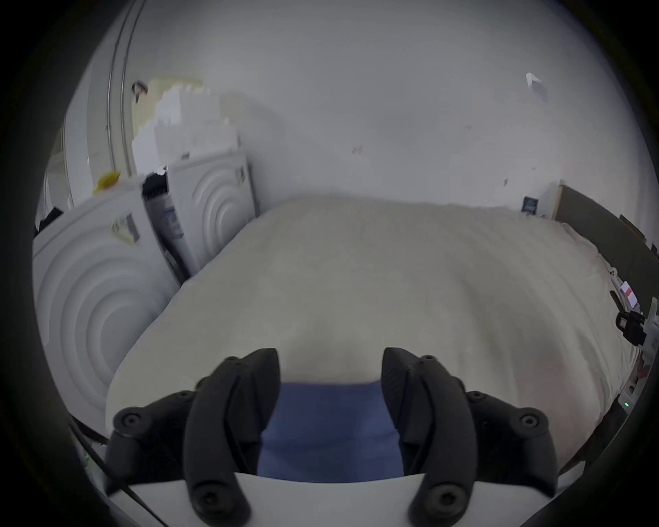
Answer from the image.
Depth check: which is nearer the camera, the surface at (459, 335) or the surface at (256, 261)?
surface at (459, 335)
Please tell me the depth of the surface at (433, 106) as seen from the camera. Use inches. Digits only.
27.6
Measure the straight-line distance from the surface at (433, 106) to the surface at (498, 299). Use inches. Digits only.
39.1
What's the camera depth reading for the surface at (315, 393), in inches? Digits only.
9.1
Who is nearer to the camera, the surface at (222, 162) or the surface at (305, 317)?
surface at (305, 317)
